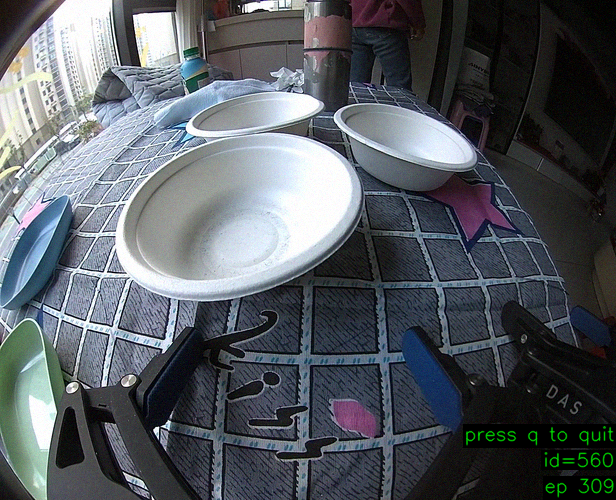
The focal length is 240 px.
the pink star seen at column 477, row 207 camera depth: 17.3 centimetres
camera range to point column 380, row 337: 11.0 centimetres
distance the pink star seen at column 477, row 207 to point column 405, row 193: 7.7 centimetres
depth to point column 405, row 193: 18.0 centimetres
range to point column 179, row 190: 13.9 centimetres
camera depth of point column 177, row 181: 13.9 centimetres
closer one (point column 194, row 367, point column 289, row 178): Point column 194, row 367
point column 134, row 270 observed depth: 8.1 centimetres
